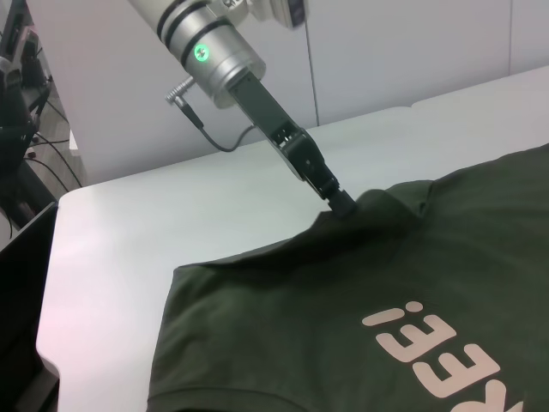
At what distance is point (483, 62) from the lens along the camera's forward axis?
38.05 inches

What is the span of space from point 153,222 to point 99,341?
0.23m

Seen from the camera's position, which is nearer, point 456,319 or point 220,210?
point 456,319

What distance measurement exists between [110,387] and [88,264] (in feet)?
0.72

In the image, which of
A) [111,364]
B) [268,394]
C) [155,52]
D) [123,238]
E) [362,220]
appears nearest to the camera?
[268,394]

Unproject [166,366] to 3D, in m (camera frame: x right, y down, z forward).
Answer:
(-0.090, 0.127, 0.417)

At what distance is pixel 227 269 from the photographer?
522 mm

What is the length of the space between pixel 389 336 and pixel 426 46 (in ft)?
2.17

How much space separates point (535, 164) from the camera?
637mm

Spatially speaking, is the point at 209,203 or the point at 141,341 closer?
the point at 141,341

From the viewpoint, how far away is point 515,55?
979 millimetres

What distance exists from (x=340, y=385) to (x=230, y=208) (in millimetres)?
347

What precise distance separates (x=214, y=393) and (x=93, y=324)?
0.18 m

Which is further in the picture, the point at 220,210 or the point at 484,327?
the point at 220,210

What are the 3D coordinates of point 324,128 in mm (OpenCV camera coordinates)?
(78, -137, 899)

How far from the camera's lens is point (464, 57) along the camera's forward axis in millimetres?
951

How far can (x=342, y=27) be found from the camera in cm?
86.3

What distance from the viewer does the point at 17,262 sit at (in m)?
0.71

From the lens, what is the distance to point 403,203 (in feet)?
1.87

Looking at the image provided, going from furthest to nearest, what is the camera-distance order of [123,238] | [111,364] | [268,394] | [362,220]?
[123,238] > [362,220] > [111,364] > [268,394]

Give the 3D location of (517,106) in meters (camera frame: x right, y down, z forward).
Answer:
(0.378, -0.161, 0.833)

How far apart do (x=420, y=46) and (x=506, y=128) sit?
24.4cm

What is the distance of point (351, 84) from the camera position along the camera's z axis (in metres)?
0.91
